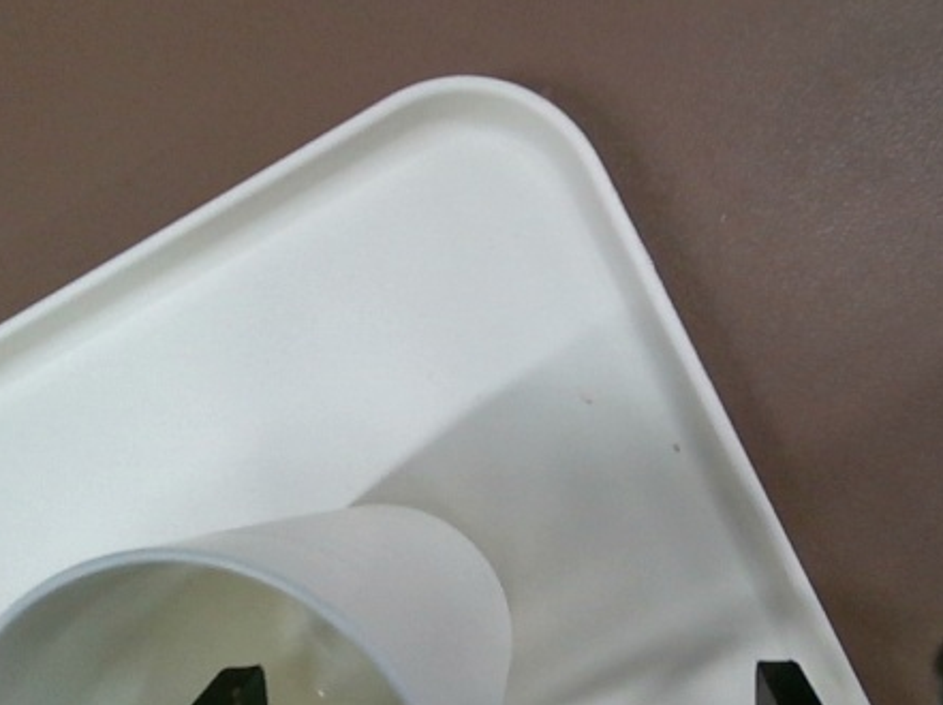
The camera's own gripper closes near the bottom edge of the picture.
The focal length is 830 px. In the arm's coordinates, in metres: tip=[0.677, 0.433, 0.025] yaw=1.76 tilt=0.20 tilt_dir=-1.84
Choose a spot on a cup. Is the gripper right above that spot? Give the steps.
Cup: at (368, 607)
Spot straight below the gripper: (510, 675)
Offset right in the picture ≈ -0.011 m
Offset up in the picture ≈ 0.026 m
Picture right, in the arm's axes = (cos(yaw), sin(yaw)) = (cos(1.76), sin(1.76)) = (-0.188, 0.982)
Picture up, in the arm's axes = (-sin(yaw), cos(yaw)) = (-0.982, -0.188)
Move = offset right × picture right + offset up × picture up = -0.011 × (-0.188, 0.982) + 0.026 × (-0.982, -0.188) = (-0.023, -0.016) m
Goal = tip + move = (0.677, 0.433) + (-0.023, -0.016) = (0.654, 0.417) m
Length of the move = √((-0.023)² + (-0.016)²) = 0.028 m
Lined up (within 0.02 m)? 0.028 ≥ 0.02, so no
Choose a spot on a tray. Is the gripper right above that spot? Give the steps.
Tray: at (420, 317)
Spot straight below the gripper: (510, 675)
Offset right in the picture ≈ -0.025 m
Offset up in the picture ≈ 0.072 m
Picture right, in the arm's axes = (cos(yaw), sin(yaw)) = (cos(1.76), sin(1.76)) = (-0.188, 0.982)
Picture up, in the arm's axes = (-sin(yaw), cos(yaw)) = (-0.982, -0.188)
Move = offset right × picture right + offset up × picture up = -0.025 × (-0.188, 0.982) + 0.072 × (-0.982, -0.188) = (-0.066, -0.038) m
Goal = tip + move = (0.677, 0.433) + (-0.066, -0.038) = (0.611, 0.395) m
Length of the move = √((-0.066)² + (-0.038)²) = 0.076 m
Lined up (within 0.02 m)? 0.076 ≥ 0.02, so no
